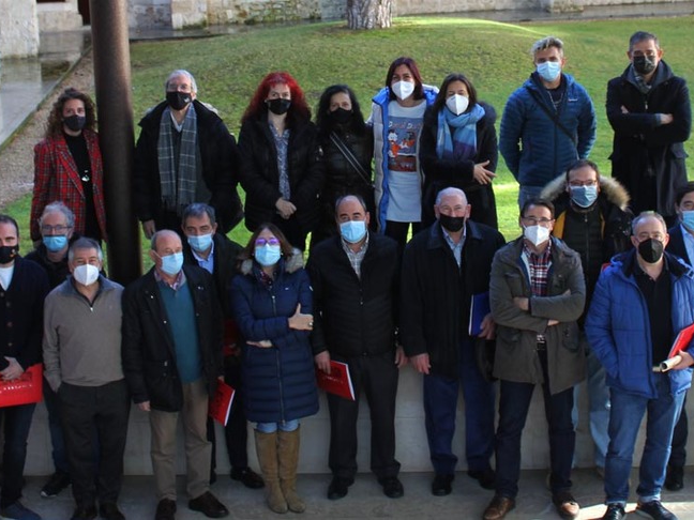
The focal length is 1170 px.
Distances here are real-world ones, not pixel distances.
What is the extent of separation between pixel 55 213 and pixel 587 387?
11.5ft

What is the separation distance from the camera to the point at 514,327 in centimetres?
689

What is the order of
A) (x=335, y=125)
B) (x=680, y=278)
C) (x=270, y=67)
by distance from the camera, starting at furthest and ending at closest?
1. (x=270, y=67)
2. (x=335, y=125)
3. (x=680, y=278)

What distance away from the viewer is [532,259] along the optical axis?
22.8 ft

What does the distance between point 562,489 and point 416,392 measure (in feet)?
3.66

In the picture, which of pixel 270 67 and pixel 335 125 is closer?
pixel 335 125

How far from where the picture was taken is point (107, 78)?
297 inches

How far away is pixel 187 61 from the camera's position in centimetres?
1866

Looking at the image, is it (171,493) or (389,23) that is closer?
(171,493)

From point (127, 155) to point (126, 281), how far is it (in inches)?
33.4

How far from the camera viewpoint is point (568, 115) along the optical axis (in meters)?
8.11

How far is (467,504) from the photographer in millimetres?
7221

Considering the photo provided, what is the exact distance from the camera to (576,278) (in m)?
6.86

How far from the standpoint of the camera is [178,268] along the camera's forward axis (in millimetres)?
6753

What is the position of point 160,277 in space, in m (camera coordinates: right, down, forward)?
(-1.09, 0.10, 6.81)

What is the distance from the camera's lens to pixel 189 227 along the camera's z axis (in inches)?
278

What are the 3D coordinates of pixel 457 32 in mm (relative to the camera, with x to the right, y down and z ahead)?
(1781, -3659, 18784)

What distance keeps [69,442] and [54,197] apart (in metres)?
1.75

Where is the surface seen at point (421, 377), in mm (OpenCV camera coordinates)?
(479, 755, 7517)

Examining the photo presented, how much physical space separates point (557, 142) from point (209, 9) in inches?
677

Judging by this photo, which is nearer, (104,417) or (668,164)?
(104,417)

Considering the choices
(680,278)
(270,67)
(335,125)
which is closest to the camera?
(680,278)

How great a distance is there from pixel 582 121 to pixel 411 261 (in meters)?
1.90
